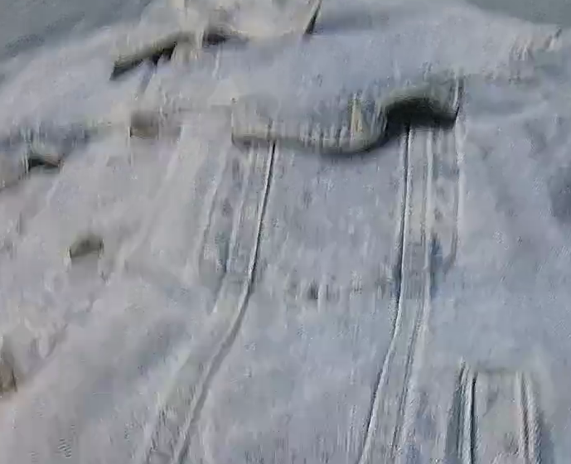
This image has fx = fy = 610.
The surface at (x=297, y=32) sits 46.0 centimeters from the camera.
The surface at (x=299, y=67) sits 40.4 centimeters from the camera.
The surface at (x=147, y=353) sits 21.2 centimeters from the camera.
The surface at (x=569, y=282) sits 21.2 centimeters from the camera.
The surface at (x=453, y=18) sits 42.1 centimeters from the camera.
